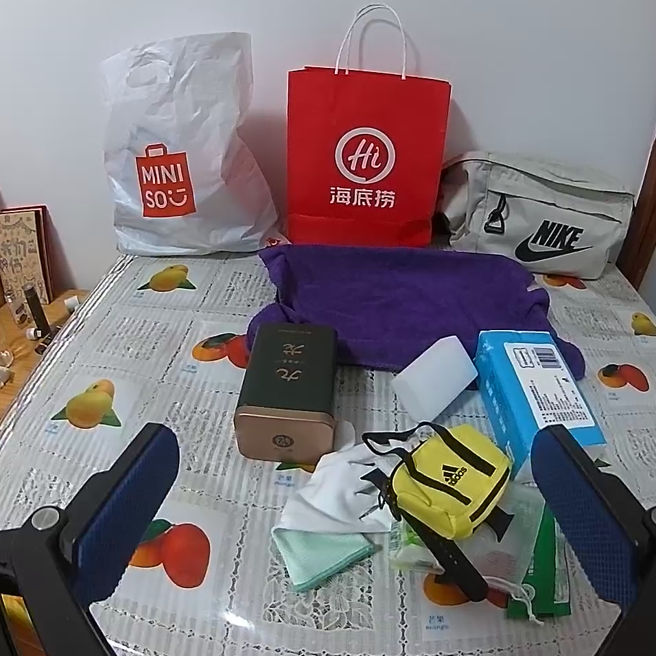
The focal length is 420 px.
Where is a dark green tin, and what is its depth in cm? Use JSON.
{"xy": [285, 387], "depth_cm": 34.3}
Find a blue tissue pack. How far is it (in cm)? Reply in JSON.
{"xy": [536, 394], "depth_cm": 36.1}
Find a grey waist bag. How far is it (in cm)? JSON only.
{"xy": [541, 217], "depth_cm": 61.2}
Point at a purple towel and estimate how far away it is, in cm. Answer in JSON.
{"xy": [404, 303], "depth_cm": 55.5}
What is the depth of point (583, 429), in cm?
33.0
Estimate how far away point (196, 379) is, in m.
0.419
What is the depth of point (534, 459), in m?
0.104
